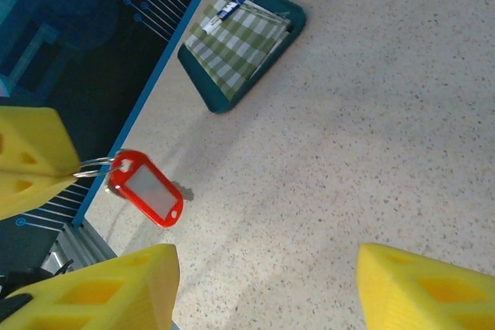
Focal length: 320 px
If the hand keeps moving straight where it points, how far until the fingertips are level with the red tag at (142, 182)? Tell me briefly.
About 6.2 centimetres.
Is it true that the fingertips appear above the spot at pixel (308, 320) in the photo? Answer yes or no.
Yes.
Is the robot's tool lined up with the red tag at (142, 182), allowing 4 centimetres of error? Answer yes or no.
no
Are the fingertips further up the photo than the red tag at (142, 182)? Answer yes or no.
No.
